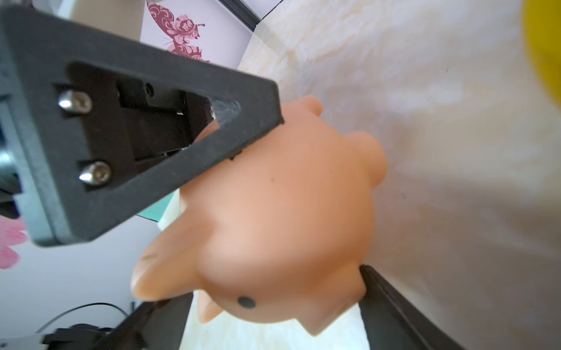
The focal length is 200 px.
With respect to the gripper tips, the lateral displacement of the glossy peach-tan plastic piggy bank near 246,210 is 10 mm left.
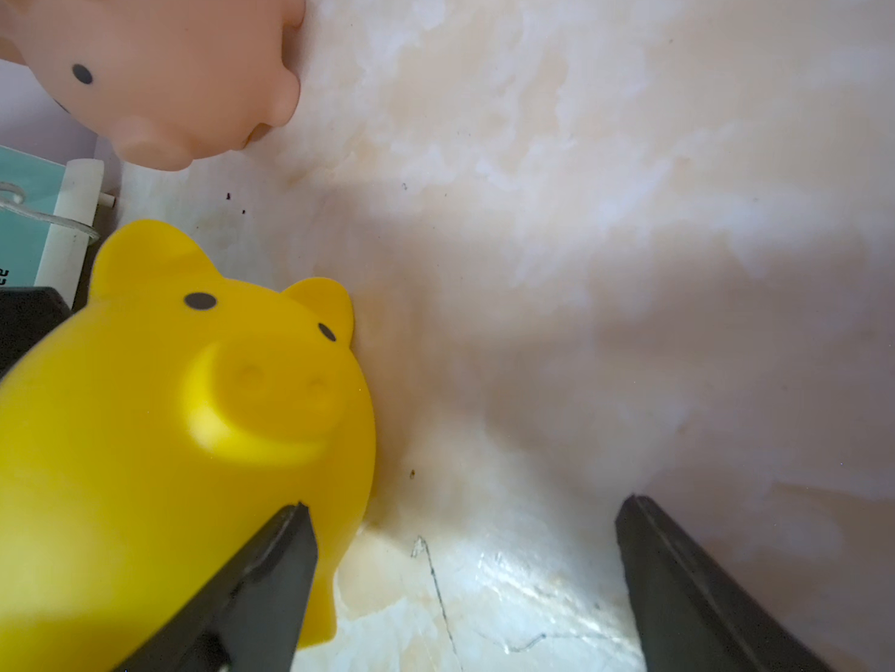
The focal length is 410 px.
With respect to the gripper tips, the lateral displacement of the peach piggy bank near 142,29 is 130 mm left.
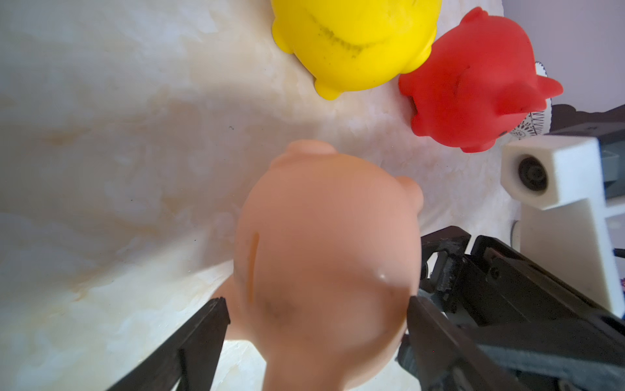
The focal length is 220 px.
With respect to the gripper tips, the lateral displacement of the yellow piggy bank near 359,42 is 26 mm right.
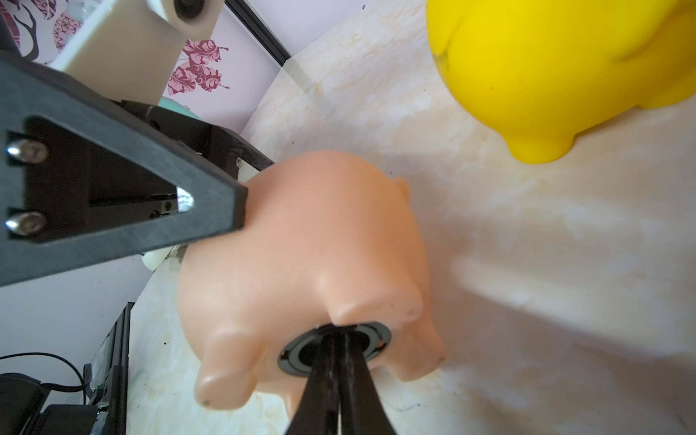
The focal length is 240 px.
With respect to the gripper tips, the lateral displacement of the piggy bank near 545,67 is 74 mm right.
